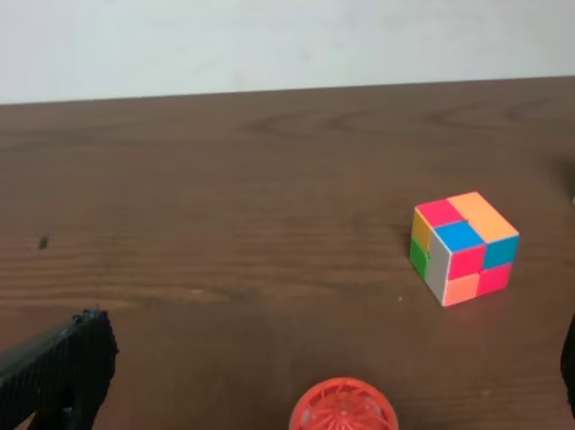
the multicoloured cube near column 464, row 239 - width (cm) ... 7.6
